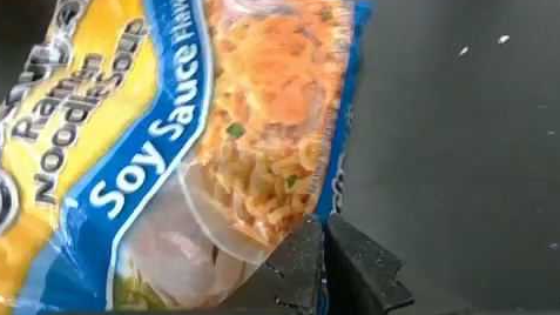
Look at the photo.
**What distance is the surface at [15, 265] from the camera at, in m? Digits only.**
0.092

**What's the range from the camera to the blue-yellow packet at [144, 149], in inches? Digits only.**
4.1

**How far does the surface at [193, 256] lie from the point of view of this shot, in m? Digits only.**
0.097

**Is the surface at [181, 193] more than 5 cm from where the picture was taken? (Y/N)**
Y

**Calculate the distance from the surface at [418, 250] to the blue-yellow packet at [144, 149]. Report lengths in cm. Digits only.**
8.8

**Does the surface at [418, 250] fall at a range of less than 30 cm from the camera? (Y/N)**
Y

